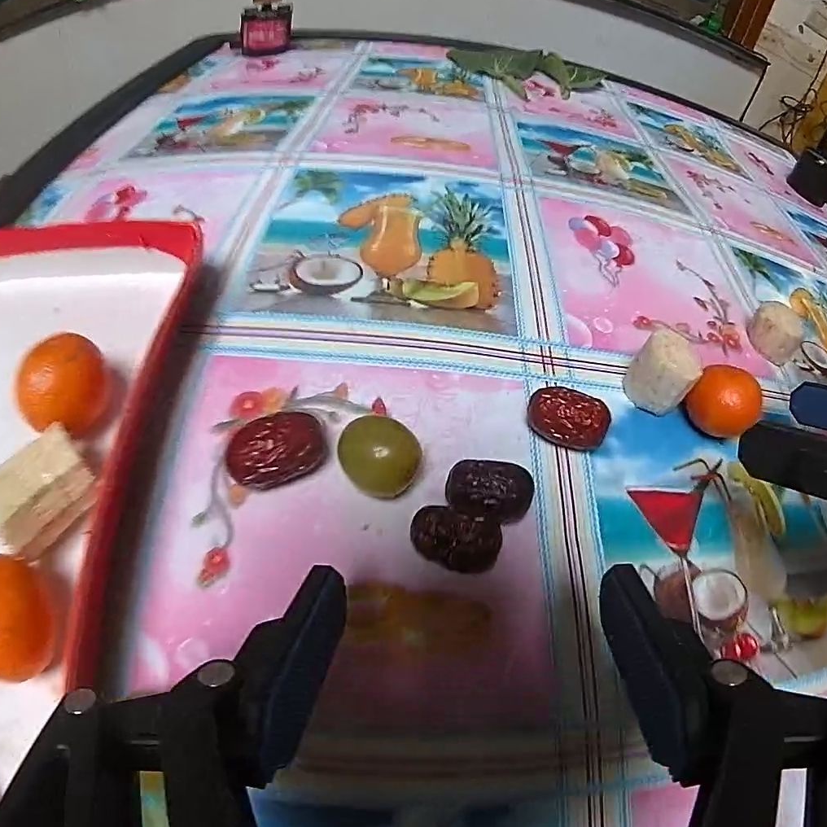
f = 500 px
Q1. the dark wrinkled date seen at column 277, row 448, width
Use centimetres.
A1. I'd say 2.2 centimetres.

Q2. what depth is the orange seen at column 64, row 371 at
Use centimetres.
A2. It's 12.1 centimetres away.

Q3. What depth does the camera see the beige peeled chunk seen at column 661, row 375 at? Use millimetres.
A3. Its depth is about 184 millimetres.

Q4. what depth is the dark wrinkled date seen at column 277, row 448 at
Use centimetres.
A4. It's about 14.3 centimetres away.

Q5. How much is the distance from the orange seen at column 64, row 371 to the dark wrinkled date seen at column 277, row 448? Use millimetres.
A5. I get 80 millimetres.

